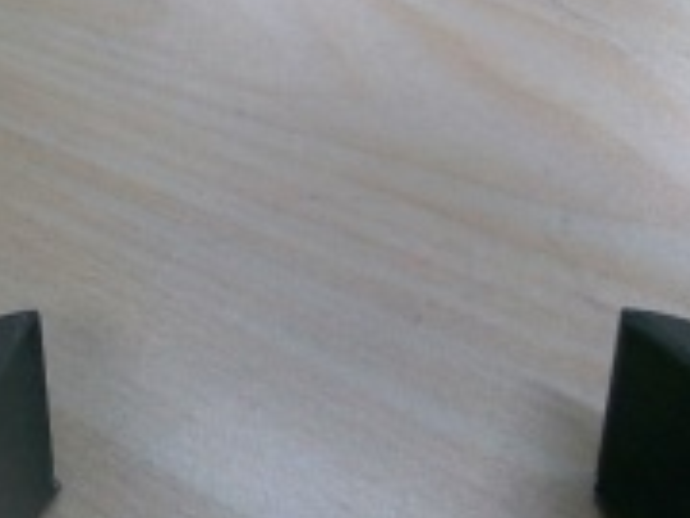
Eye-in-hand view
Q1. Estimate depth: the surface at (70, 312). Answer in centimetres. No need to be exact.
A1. approximately 12cm

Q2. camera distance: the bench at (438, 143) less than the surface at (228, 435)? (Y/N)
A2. N

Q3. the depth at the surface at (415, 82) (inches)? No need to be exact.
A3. approximately 6in

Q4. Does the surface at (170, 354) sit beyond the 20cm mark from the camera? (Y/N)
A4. N

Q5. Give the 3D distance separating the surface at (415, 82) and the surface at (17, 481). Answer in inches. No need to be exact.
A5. approximately 4in

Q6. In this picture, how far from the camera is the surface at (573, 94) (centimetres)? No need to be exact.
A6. approximately 15cm

